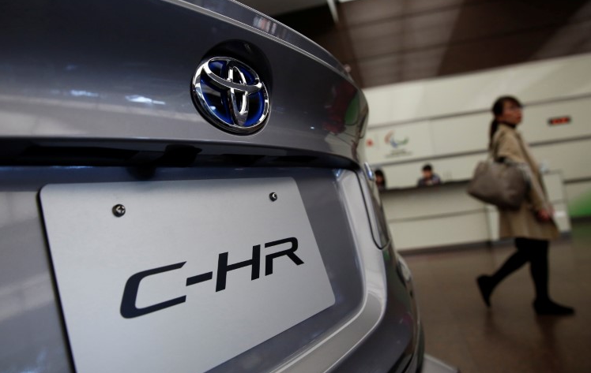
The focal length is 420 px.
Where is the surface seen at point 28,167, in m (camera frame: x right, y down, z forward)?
(-0.24, -0.02, 0.37)

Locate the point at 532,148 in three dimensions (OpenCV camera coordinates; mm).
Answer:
(4265, -680, 7682)

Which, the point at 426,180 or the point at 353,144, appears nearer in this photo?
the point at 353,144

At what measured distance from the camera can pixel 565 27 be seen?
6628 millimetres

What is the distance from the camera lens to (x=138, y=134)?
0.40 meters

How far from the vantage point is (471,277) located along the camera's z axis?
12.7ft

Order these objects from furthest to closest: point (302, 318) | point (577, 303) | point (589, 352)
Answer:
point (577, 303), point (589, 352), point (302, 318)

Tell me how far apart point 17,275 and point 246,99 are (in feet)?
0.95

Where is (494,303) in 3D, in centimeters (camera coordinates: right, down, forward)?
(135, 80, 289)

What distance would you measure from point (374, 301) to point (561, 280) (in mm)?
3310

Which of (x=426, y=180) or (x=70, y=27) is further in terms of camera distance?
(x=426, y=180)

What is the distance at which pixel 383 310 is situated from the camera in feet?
2.20

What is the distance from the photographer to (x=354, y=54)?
6944 mm

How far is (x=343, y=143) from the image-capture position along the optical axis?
2.32ft

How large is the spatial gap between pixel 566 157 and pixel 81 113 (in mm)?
8797

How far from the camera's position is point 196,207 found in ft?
1.58

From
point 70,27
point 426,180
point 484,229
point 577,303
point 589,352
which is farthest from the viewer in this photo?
point 426,180

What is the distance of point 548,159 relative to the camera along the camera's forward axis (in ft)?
25.0

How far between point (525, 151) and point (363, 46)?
15.2 feet

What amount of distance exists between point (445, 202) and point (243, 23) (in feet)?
18.7

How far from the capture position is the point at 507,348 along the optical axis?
2.05 m

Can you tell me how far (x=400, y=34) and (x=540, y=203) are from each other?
15.1ft

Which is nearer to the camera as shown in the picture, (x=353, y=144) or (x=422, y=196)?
(x=353, y=144)
